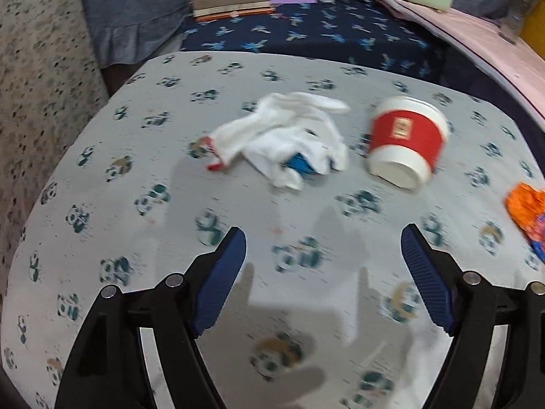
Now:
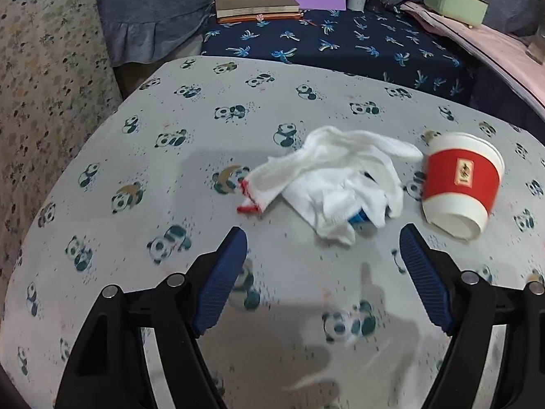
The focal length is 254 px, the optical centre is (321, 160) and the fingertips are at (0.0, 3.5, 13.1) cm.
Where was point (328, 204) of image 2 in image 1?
[277, 156]
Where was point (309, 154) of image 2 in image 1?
[262, 118]
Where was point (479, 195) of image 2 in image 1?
[418, 148]
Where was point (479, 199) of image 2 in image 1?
[418, 151]
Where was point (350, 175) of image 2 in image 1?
[296, 132]
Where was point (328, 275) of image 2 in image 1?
[279, 216]
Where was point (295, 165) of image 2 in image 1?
[251, 127]
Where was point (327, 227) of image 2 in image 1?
[279, 177]
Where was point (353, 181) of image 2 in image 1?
[297, 136]
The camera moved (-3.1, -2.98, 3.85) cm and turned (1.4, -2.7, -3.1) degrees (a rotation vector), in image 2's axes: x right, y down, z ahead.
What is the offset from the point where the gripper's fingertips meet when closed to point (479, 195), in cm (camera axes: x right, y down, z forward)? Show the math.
In image 1: (418, 148)
Lens distortion: too large to triangulate
Depth by eye ≈ 17.4 cm
Right of the camera ≈ 12.7 cm
Down from the camera ≈ 2.9 cm
Offset = (right, down, depth) - fingertips = (12.7, 2.9, 17.4) - (0.0, 3.5, 13.1) = (12.7, -0.6, 4.3) cm
Between the fingers? no
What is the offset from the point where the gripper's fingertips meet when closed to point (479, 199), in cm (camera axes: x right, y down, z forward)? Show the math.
In image 1: (418, 151)
Lens distortion: too large to triangulate
Depth by eye ≈ 17.2 cm
Right of the camera ≈ 12.6 cm
Down from the camera ≈ 3.1 cm
Offset = (right, down, depth) - fingertips = (12.6, 3.1, 17.2) - (0.0, 3.5, 13.1) = (12.6, -0.4, 4.1) cm
Between the fingers? no
